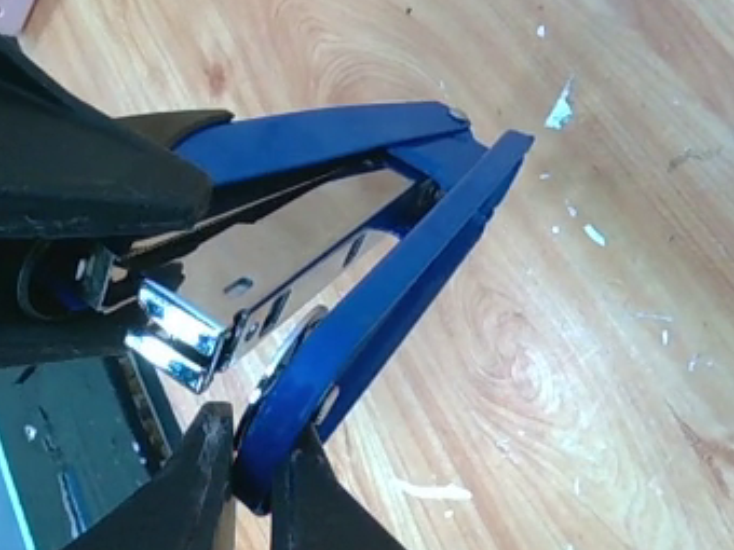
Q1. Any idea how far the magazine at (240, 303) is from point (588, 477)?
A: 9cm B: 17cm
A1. B

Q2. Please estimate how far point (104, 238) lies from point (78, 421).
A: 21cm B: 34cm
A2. B

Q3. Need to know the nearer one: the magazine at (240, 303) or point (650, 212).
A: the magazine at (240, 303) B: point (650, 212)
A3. A

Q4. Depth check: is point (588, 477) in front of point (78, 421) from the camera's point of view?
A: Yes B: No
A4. A

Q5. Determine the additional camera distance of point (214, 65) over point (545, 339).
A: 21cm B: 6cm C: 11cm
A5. C

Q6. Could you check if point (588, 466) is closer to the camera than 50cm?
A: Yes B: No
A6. A

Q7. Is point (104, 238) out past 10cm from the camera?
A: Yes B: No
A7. A

